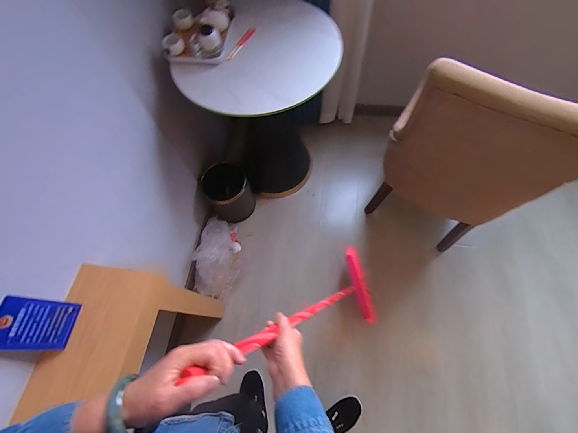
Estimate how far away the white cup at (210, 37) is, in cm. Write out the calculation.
Edge pixels: (208, 24), (208, 53)
Actual size ~ 9.2 cm
Apparent size = 53 - 24 = 29 px
Focal length ~ 260 px
Depth = focal length * actual size / apparent size = 260 * 9.2 / 29 = 82.5 cm
